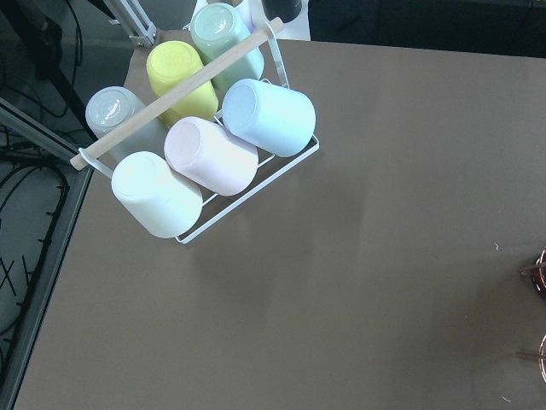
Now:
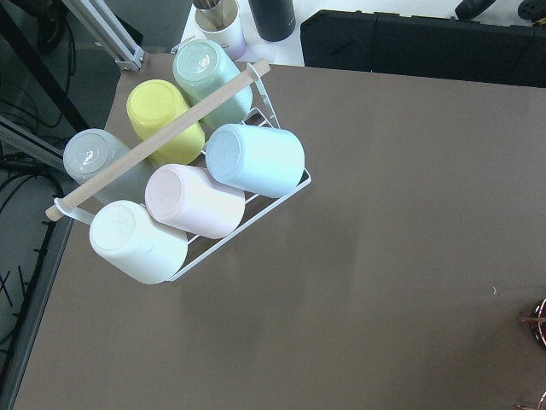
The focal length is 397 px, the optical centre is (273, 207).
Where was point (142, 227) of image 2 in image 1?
[162, 176]
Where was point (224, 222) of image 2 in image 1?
[237, 178]
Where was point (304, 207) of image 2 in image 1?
[313, 172]
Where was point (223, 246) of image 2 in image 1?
[234, 210]
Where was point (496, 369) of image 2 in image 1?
[499, 320]
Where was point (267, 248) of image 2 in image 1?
[277, 210]
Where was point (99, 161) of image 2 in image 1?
[120, 115]
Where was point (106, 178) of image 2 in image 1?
[127, 129]
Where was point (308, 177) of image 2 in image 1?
[316, 143]
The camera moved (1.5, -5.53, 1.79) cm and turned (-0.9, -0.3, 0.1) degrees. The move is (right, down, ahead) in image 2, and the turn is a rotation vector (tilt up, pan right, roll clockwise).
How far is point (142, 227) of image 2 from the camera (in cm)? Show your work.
In image 1: (162, 176)
Lens distortion: small
With the camera's turn undone = (162, 176) rotated by (0.9, 0.3, -0.1) degrees = (164, 170)
Disparity in y = 170 - 227 = -57 px
Pixels from centre = 170 - 207 = -37 px
Depth = (focal length * move down - pixels from centre * move ahead) / disparity = (397 * (-5.53) - (-37) * 1.79) / (-57) = (-2195.41 - (-66.23)) / (-57) = -2129.18 / (-57) = 37.4 cm
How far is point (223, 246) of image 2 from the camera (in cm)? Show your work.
In image 1: (234, 210)
Lens distortion: small
With the camera's turn undone = (234, 210) rotated by (0.9, 0.3, -0.1) degrees = (236, 204)
Disparity in y = 204 - 246 = -42 px
Pixels from centre = 204 - 207 = -3 px
Depth = (focal length * move down - pixels from centre * move ahead) / disparity = (397 * (-5.53) - (-3) * 1.79) / (-42) = (-2195.41 - (-5.37)) / (-42) = -2190.04 / (-42) = 52.1 cm
